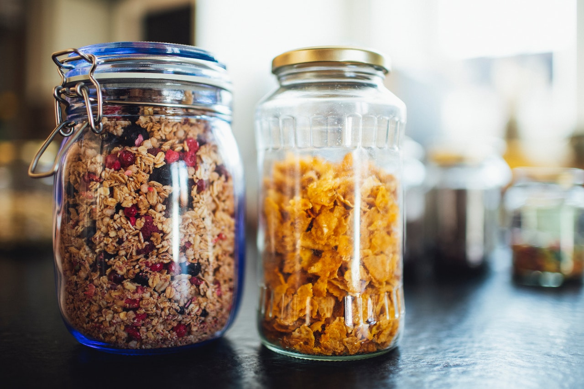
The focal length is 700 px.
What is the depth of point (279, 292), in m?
0.399
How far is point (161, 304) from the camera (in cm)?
37.9
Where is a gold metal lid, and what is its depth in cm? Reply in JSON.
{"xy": [331, 56], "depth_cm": 38.6}
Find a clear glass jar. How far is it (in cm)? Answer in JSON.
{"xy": [331, 206], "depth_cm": 38.3}
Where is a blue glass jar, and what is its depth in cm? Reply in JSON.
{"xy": [146, 199], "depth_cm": 37.5}
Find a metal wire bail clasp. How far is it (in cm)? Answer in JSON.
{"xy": [61, 101], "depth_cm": 40.5}
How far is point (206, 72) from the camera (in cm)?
40.4
